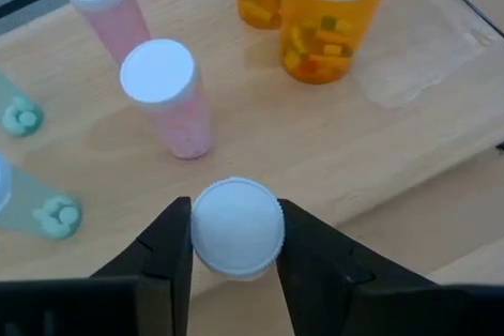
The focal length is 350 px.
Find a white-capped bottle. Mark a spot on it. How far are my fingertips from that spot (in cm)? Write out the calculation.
Where the fingertips would meet: pixel (236, 221), depth ≈ 11.0 cm
White-capped bottle: pixel (235, 227), depth ≈ 9.6 cm
Ahead = object depth − fingertip depth = 9.6 − 11.0 = -1.4 cm
Right of the fingertips ≈ -0.1 cm
Down from the fingertips ≈ -0.1 cm
Straight-line distance = √(ahead² + right² + down²) = √((-1.4)² + (-0.1)² + (-0.1)²) = 1.4 cm
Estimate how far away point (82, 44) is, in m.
0.211
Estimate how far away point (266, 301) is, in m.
0.188
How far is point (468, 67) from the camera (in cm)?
17.0
